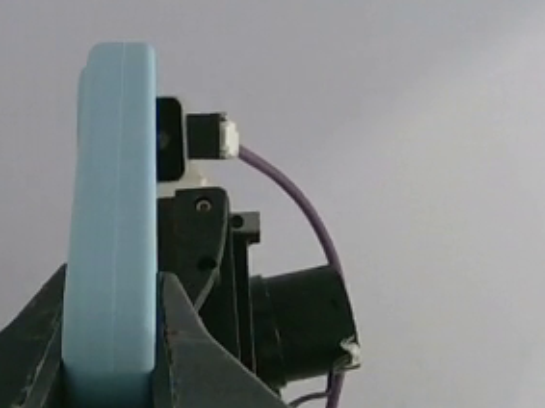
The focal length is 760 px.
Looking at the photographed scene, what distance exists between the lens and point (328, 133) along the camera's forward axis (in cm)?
83.4

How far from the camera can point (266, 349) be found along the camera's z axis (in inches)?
14.87

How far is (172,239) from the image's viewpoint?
1.008ft

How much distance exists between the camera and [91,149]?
0.378 feet

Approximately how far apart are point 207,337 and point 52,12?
2.273ft

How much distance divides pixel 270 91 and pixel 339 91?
76 mm

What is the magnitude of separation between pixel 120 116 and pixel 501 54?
809mm

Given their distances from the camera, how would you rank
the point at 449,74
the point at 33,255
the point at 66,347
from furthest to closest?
1. the point at 449,74
2. the point at 33,255
3. the point at 66,347

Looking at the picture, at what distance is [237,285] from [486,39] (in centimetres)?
62.5

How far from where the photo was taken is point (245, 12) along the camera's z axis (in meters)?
0.779

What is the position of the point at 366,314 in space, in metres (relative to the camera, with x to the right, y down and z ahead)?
(0.104, 0.126, 0.892)

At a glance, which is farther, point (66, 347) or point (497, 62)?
point (497, 62)

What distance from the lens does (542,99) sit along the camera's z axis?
35.15 inches

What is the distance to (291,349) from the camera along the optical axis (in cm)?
38.1

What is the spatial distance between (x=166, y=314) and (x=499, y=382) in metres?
0.902

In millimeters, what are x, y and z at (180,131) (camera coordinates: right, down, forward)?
(-44, -34, 353)

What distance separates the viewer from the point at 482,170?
2.924ft

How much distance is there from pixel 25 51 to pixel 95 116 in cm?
66.5

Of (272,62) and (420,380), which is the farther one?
(420,380)

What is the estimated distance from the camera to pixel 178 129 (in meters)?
0.353

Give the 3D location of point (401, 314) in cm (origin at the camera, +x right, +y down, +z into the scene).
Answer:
(14.3, 12.6, 90.2)

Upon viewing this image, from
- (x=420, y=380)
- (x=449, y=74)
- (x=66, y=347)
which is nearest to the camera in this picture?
(x=66, y=347)

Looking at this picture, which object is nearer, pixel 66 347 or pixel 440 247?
pixel 66 347
